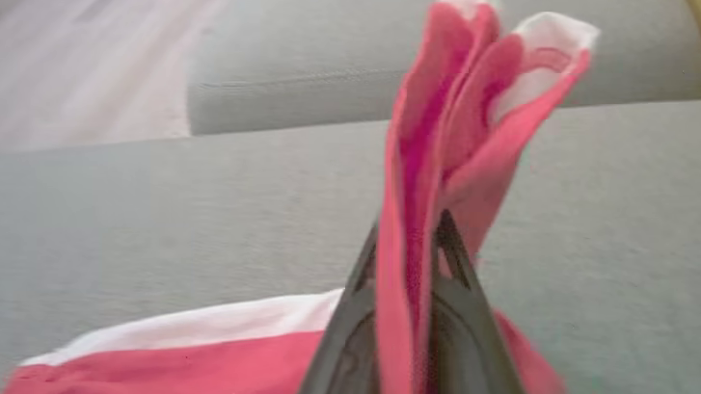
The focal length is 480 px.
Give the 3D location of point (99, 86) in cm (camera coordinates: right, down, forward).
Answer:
(-66.1, -29.6, 132.8)

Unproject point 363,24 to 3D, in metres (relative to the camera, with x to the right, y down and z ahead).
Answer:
(0.014, -0.181, 0.493)

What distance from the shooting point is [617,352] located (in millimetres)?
195

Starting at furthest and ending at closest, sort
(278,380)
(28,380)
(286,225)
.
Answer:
(286,225)
(28,380)
(278,380)

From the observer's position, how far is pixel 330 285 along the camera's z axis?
251 millimetres

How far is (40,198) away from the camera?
1.240 feet

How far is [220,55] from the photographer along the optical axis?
1.777 feet

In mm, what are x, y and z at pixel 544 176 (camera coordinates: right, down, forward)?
(117, -12, 275)

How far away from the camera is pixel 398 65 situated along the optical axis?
0.460m

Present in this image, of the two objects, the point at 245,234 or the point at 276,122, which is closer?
the point at 245,234

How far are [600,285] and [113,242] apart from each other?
286mm

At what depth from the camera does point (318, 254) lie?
26.8cm

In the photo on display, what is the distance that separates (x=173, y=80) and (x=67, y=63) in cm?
43.9

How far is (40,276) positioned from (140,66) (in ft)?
3.878

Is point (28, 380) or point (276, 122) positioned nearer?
point (28, 380)

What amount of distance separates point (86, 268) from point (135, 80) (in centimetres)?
113.4

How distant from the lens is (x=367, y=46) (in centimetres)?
47.8

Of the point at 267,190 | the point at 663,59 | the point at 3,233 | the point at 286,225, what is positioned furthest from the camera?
the point at 663,59

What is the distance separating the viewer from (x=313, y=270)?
0.262 m

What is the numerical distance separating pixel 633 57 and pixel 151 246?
42.5cm

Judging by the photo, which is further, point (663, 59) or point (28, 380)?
point (663, 59)

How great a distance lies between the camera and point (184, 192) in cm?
34.0

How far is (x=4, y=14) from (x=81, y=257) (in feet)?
6.829
